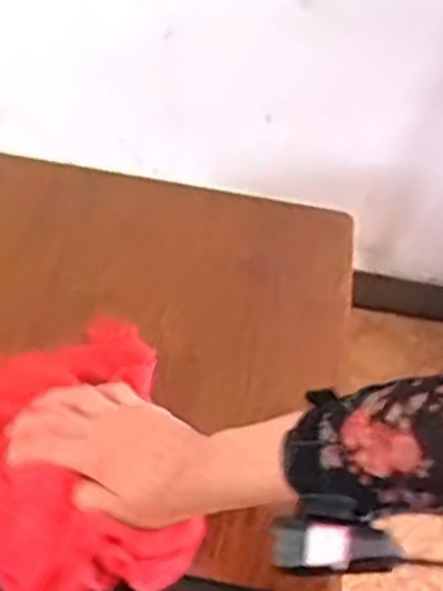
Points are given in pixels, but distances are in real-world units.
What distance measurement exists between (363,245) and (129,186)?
1005mm

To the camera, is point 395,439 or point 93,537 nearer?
point 395,439

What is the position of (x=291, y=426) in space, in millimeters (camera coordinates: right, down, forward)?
(42, 81, 520)

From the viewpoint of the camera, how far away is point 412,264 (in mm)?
1786

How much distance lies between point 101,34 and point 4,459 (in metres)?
1.247

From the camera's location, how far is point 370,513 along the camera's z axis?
1.635 feet

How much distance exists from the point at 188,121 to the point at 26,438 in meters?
1.300

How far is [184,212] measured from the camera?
83.4cm

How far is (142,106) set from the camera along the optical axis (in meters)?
1.773

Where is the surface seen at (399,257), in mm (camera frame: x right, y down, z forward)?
(361, -76, 1780)

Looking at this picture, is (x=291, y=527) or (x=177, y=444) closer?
(x=291, y=527)

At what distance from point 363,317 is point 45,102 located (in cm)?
80.3

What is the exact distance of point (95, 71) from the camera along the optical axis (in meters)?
1.707

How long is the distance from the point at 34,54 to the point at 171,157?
0.369 m

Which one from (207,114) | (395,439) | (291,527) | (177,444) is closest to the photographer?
(395,439)

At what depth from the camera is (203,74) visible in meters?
1.693

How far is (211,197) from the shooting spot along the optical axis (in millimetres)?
839

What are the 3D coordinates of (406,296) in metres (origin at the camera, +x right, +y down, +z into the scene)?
(0.386, 0.005, 1.818)

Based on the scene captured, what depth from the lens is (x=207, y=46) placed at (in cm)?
164.2

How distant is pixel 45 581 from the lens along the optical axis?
520 mm

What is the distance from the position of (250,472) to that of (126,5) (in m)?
1.263

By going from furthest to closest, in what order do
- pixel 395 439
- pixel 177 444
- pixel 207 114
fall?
1. pixel 207 114
2. pixel 177 444
3. pixel 395 439
